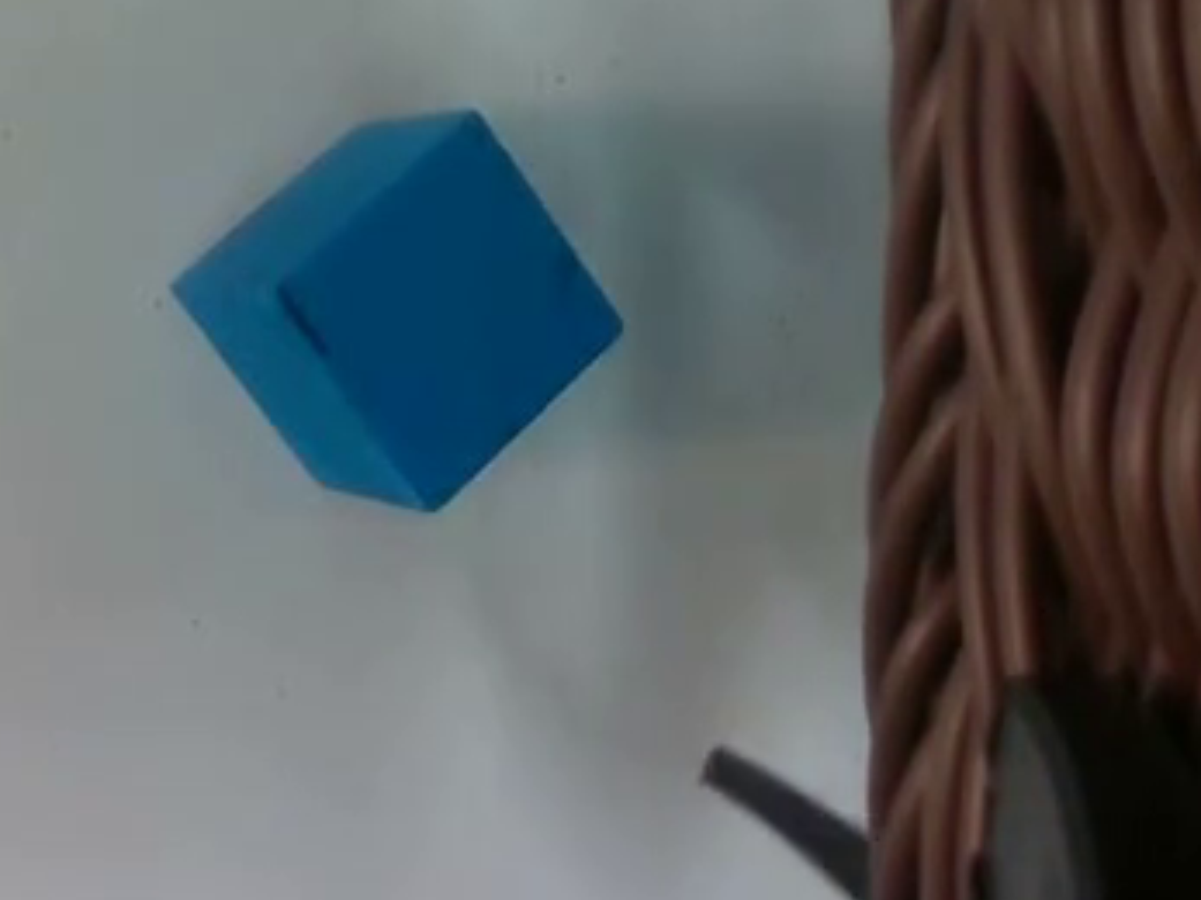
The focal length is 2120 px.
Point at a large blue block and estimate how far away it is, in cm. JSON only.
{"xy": [399, 306], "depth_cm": 35.2}
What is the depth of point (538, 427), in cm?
41.9
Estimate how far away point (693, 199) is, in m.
0.436
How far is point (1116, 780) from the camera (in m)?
0.101
